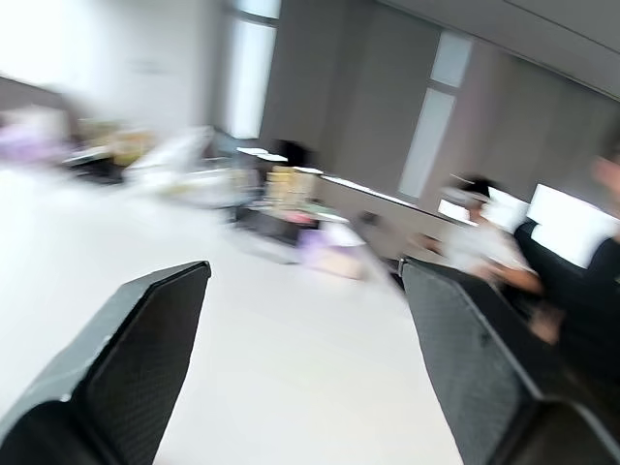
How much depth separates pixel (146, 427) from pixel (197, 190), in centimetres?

72.9 cm

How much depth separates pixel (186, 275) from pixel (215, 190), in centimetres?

71.5 cm

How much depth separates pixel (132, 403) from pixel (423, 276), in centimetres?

2.2 cm

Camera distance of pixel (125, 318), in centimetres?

6.1 cm

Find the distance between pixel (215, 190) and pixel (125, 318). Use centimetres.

78.8 cm

